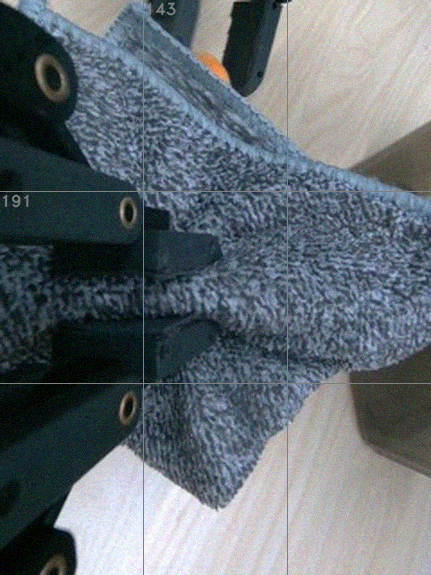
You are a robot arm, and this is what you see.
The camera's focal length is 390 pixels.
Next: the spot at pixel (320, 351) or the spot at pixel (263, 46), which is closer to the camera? spot at pixel (320, 351)
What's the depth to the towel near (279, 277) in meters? 0.100
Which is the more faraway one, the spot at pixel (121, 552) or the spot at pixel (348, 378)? spot at pixel (348, 378)
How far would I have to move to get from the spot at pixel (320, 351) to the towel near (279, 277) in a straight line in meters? 0.026
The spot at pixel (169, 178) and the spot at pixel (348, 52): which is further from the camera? spot at pixel (348, 52)
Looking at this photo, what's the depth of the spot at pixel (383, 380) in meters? 0.248
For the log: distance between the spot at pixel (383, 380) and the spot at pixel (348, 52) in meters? 0.263
